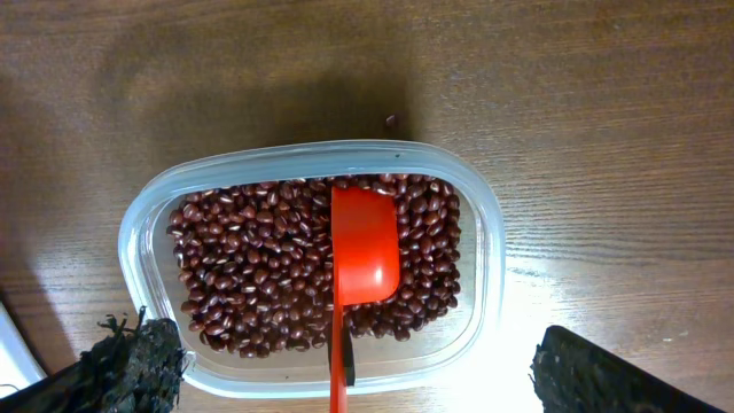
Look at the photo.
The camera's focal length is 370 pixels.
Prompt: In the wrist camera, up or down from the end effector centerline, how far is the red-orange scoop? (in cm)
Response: Just 0.2 cm up.

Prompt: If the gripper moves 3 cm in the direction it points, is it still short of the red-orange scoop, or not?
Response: Yes.

